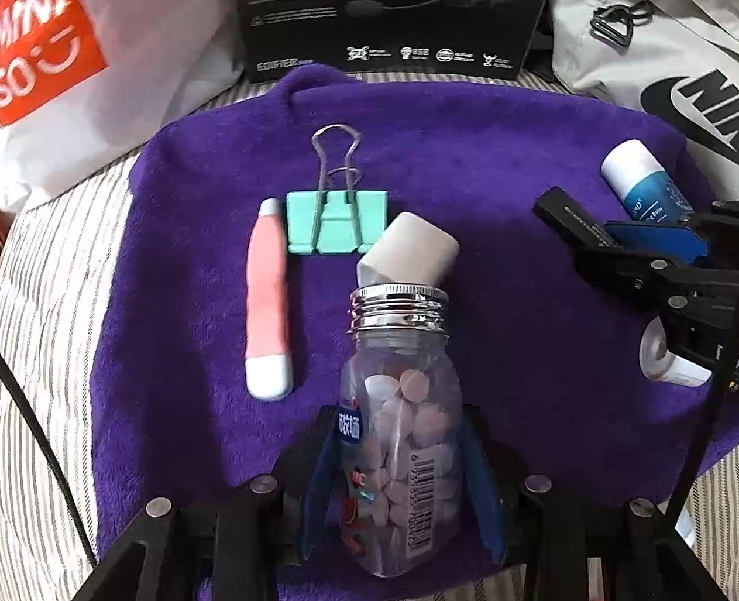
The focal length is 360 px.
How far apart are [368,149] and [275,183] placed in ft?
0.17

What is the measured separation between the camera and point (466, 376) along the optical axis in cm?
13.3

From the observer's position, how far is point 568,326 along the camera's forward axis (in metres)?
0.14

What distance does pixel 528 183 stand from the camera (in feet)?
0.58

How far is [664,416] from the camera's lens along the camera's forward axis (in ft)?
0.40

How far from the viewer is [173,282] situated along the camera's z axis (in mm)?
138

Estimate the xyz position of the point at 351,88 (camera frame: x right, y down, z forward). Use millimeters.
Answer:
(-11, -109, 162)

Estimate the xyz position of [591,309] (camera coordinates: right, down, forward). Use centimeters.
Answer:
(10.4, 0.3, 14.5)

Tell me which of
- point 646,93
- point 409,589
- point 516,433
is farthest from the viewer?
point 646,93

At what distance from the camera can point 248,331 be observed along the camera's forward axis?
0.13 metres

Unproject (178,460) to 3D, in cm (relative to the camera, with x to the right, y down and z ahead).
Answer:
(-6.8, 5.4, 10.4)

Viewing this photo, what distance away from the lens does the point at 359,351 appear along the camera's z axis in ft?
0.36

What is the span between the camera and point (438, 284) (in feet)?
0.41

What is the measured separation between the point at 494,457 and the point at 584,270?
0.11 metres

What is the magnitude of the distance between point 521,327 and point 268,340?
102 mm

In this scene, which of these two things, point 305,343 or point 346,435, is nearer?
point 346,435

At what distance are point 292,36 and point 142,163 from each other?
0.441ft

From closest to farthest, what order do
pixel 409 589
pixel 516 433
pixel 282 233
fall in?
pixel 409 589
pixel 516 433
pixel 282 233

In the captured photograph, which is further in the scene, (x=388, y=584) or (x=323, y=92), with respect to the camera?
(x=323, y=92)

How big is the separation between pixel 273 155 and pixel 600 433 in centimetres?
20.1

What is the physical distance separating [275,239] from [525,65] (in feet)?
0.92

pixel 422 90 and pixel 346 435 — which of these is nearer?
pixel 346 435

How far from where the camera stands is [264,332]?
0.13 meters
